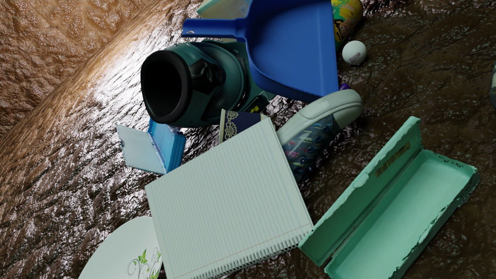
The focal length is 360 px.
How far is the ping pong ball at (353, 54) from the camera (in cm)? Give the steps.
Endpoints: (354, 40), (354, 65)
True span ≈ 4.3 cm
Span in the image = 65 − 40 = 25 px
Depth = focal length × true span / span in the image = 360 × 4.3 / 25 = 61.9 cm
